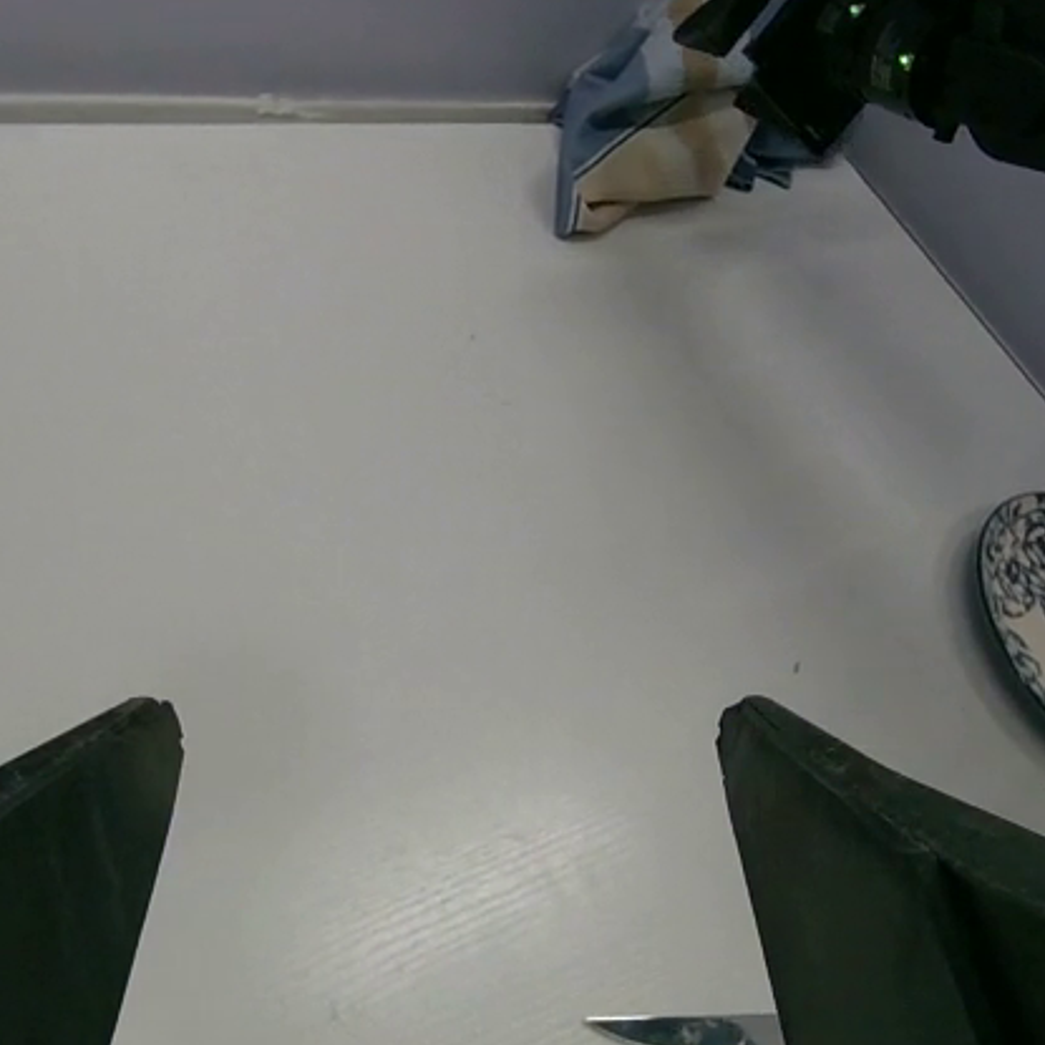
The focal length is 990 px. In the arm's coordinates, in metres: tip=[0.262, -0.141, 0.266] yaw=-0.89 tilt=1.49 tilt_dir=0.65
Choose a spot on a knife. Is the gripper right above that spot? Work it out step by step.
Knife: pixel (708, 1038)
Where the gripper would land: (255, 1031)
Gap right in the picture ≈ 0.184 m
Gap up in the picture ≈ 0.008 m
Picture right, in the arm's axes = (cos(yaw), sin(yaw)) = (cos(-0.89), sin(-0.89)) = (0.629, -0.777)
Picture up, in the arm's axes = (-sin(yaw), cos(yaw)) = (0.777, 0.629)
Move = gap right × picture right + gap up × picture up = 0.184 × (0.629, -0.777) + 0.008 × (0.777, 0.629) = (0.122, -0.138) m
New position = tip + move = (0.262, -0.141) + (0.122, -0.138) = (0.384, -0.279) m
Distance to move = √(0.122² + (-0.138)²) = 0.184 m
Lined up (within 0.02 m)? 0.184 ≥ 0.02, so no
